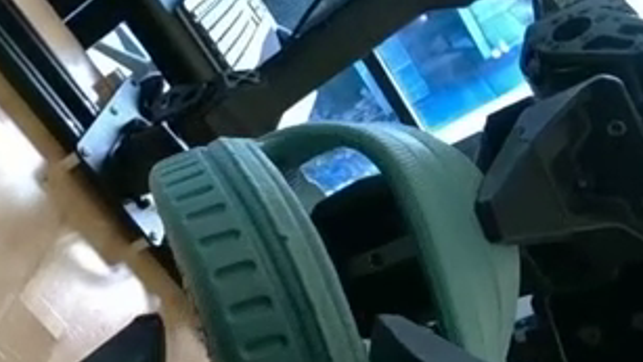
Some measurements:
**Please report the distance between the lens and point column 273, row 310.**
8.7 centimeters

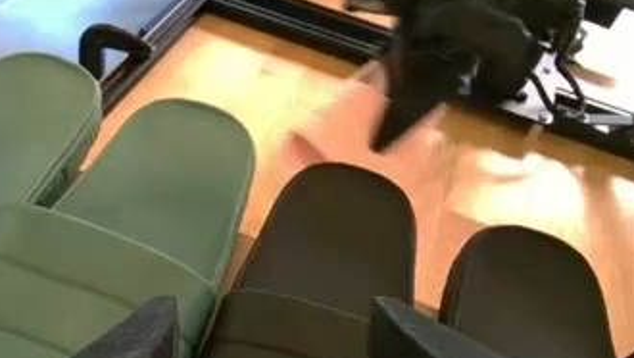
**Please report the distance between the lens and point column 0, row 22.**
203.3 centimeters

